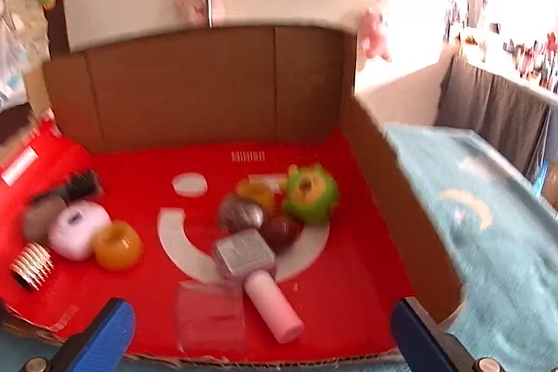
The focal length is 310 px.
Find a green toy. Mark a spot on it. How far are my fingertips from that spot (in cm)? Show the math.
Where the fingertips would meet: pixel (263, 297), depth ≈ 12.9 cm
Green toy: pixel (309, 192), depth ≈ 22.7 cm
Ahead = object depth - fingertip depth = 22.7 - 12.9 = 9.8 cm
Right of the fingertips ≈ 3.5 cm
Down from the fingertips ≈ -5.1 cm
Straight-line distance = √(ahead² + right² + down²) = √(9.8² + 3.5² + (-5.1)²) = 11.6 cm
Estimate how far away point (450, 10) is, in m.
1.041
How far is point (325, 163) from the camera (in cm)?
31.4
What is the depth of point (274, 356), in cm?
15.7
